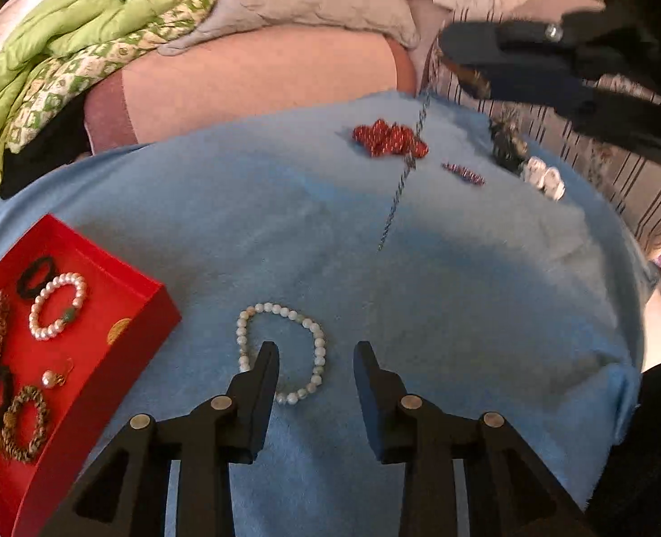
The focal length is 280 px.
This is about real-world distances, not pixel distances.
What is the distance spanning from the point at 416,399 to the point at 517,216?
300 mm

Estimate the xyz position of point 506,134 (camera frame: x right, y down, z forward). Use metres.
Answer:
(0.328, -0.249, 0.394)

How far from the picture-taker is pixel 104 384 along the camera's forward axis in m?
0.10

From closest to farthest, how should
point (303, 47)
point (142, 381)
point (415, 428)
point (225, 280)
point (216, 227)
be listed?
point (415, 428) < point (142, 381) < point (225, 280) < point (216, 227) < point (303, 47)

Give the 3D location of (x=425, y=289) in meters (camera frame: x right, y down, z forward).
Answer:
(0.069, 0.015, 0.193)

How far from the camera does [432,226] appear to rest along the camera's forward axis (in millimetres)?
245

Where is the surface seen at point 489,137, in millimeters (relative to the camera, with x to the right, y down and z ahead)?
(332, -273, 458)

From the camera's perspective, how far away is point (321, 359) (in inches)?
5.90

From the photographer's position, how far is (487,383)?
14.2cm

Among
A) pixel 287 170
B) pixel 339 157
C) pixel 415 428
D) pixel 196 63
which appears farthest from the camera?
pixel 196 63

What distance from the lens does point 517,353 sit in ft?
0.51

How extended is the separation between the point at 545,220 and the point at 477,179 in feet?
0.36

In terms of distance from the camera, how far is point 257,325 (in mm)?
165

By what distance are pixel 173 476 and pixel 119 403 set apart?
0.186 ft

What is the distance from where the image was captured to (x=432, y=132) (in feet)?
1.40

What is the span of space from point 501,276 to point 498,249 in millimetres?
37

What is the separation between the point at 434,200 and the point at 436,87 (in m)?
0.59

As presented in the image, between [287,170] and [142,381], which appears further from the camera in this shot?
[287,170]

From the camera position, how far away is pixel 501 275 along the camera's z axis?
206 millimetres

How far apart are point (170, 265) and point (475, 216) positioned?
29.5 centimetres

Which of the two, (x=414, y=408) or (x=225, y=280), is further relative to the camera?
(x=225, y=280)

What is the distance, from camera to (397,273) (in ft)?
0.67

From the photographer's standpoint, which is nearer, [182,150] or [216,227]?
[216,227]
